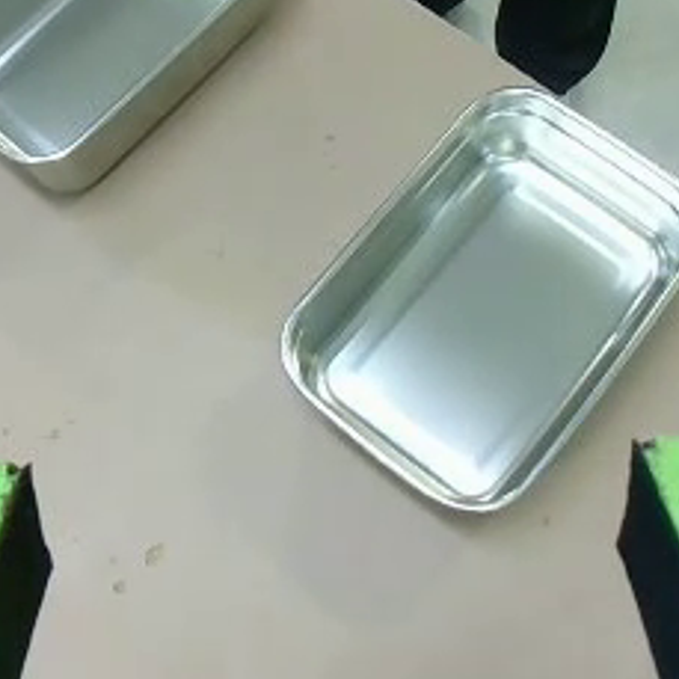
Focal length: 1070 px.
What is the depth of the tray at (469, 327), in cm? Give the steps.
Actual span ~ 18.4 cm
Edges: (370, 448), (619, 143)
Span in pixels = sqrt((619 - 370)**2 + (448 - 143)**2) = 394 px
Distance = focal length * actual span / span in pixels = 1070 * 18.4 / 394 = 50.0 cm
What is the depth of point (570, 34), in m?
1.366
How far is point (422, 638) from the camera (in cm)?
44.7
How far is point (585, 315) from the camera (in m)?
0.508
